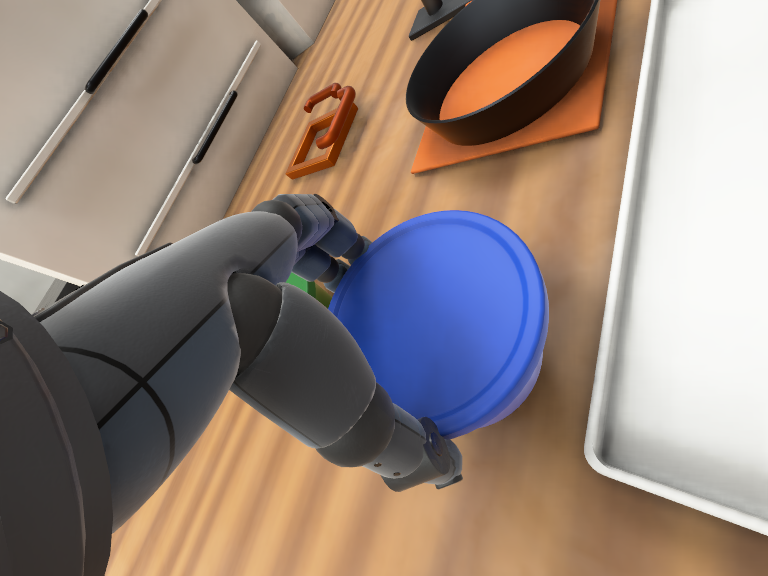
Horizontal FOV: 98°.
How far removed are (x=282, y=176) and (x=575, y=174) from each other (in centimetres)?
42.0

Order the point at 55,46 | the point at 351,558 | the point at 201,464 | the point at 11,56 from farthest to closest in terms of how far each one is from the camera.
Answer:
the point at 55,46 > the point at 11,56 > the point at 201,464 > the point at 351,558

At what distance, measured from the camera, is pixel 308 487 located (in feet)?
0.791

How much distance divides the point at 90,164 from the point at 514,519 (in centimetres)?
62.7

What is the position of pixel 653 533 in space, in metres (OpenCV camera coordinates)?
(0.105, 0.095, 0.131)

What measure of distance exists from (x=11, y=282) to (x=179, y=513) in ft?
9.650

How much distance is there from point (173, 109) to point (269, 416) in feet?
2.101

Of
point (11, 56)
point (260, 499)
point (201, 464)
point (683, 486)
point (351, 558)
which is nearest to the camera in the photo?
point (683, 486)

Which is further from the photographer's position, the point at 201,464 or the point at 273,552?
the point at 201,464

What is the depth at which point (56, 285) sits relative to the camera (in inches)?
75.32

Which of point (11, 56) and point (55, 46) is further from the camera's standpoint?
point (55, 46)

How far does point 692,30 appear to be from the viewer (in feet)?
0.661

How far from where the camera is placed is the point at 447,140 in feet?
0.950

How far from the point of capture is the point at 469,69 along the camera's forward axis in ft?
1.052

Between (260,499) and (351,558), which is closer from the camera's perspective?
(351,558)

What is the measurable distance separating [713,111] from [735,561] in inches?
7.98

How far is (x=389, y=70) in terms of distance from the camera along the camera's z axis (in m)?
0.439

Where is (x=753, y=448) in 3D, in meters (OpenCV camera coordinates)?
(0.134, 0.058, 0.122)

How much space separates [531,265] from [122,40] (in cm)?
61.2

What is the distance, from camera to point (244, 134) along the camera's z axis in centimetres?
62.5

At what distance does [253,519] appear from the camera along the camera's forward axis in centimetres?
26.1

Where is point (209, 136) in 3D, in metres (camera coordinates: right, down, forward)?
(-0.277, -0.241, 0.535)

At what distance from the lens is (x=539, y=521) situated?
15.3cm
